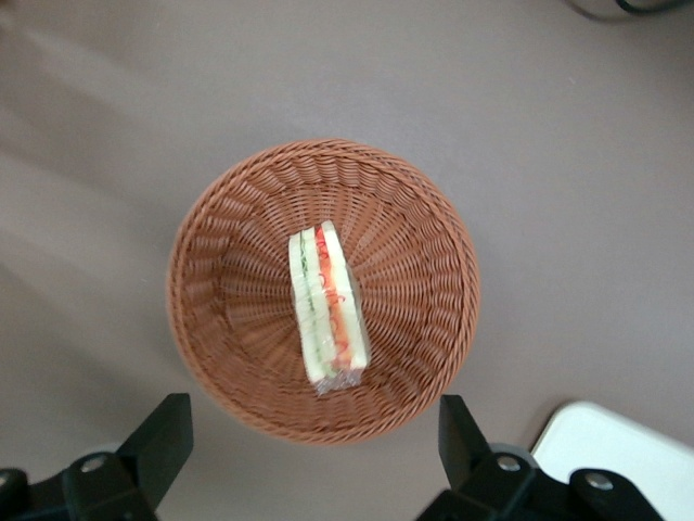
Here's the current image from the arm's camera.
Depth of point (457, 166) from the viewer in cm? 42.9 centimetres
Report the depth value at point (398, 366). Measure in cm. 44.2 centimetres
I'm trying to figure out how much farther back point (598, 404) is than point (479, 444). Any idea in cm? 35.6 centimetres
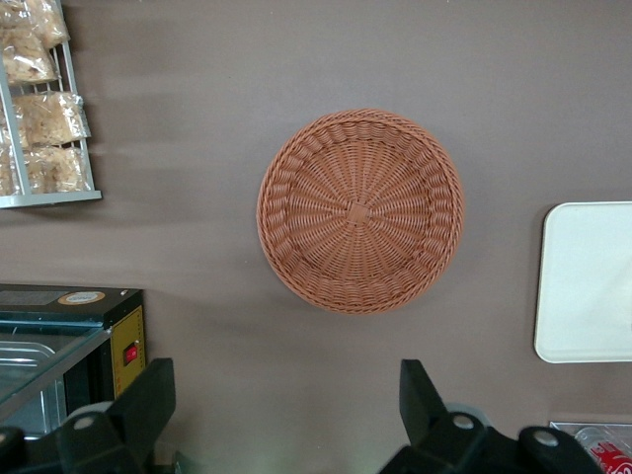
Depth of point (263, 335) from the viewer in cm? 63.6 centimetres
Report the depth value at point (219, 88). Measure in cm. 56.6 centimetres
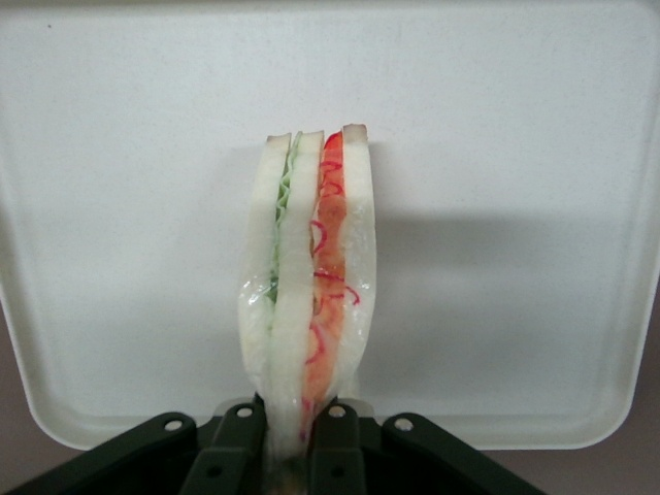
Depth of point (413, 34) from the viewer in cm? 20.1 centimetres
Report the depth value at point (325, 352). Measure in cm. 12.3 centimetres
